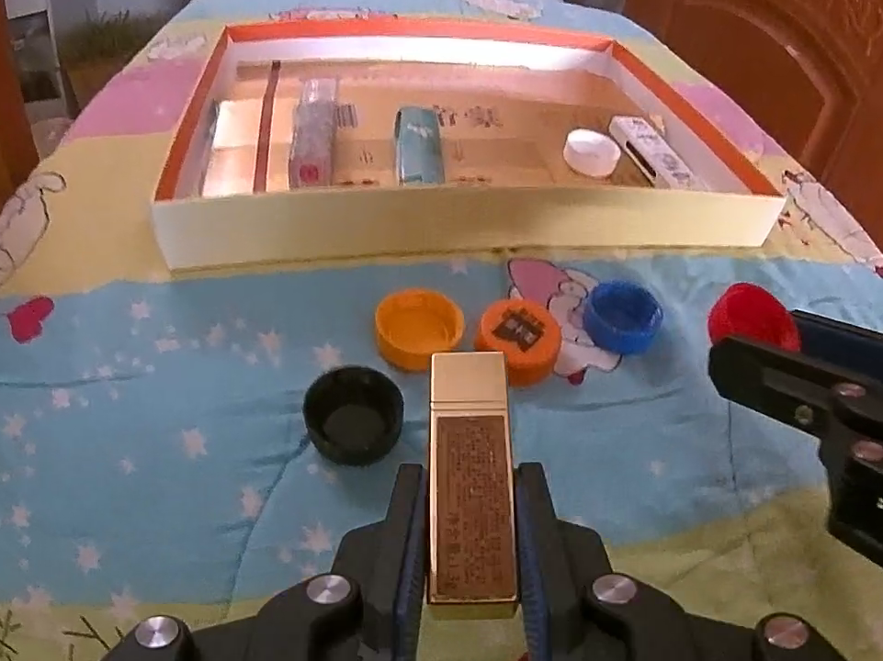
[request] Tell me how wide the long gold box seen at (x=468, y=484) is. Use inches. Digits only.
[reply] 0.7
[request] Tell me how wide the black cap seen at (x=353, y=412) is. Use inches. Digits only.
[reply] 1.2
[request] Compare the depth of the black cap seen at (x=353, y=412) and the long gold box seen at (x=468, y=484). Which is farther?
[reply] black cap
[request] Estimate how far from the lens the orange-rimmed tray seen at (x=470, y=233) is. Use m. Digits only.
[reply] 0.231
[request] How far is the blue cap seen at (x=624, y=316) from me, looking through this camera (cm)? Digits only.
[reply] 21.7
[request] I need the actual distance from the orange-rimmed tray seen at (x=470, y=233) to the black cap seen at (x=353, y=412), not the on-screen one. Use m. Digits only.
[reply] 0.097
